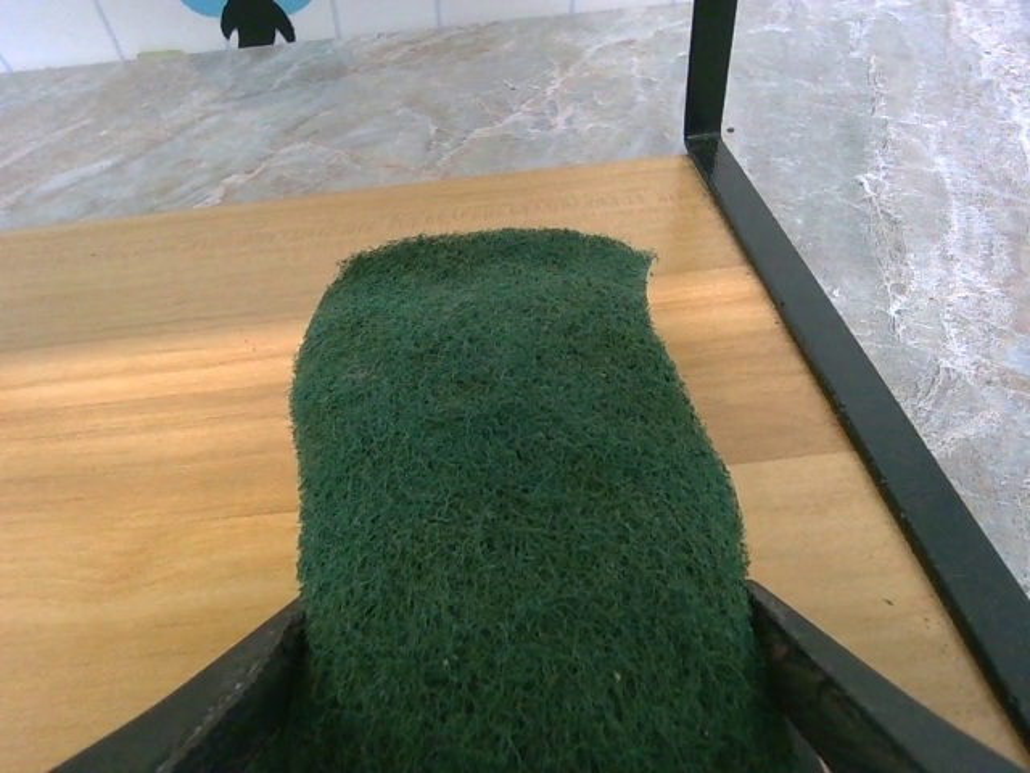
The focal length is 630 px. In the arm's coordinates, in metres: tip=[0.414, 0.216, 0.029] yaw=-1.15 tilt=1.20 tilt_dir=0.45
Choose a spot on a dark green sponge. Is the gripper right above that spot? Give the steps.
Dark green sponge: at (523, 562)
Where the gripper would land: (534, 617)
Gap right in the picture: about 0.001 m
Gap up in the picture: about -0.001 m
Picture right, in the arm's axes = (cos(yaw), sin(yaw)) = (cos(-1.15), sin(-1.15)) = (0.408, -0.913)
Picture up, in the arm's axes = (-sin(yaw), cos(yaw)) = (0.913, 0.408)
Move = gap right * picture right + gap up * picture up = 0.001 * (0.408, -0.913) + (-0.001) * (0.913, 0.408) = (-0.001, -0.001) m
Goal = tip + move = (0.414, 0.216) + (-0.001, -0.001) = (0.413, 0.215) m
Length of the move = sqrt((-0.001)^2 + (-0.001)^2) = 0.001 m
Lined up (within 0.02 m)? 0.001 < 0.02, so yes
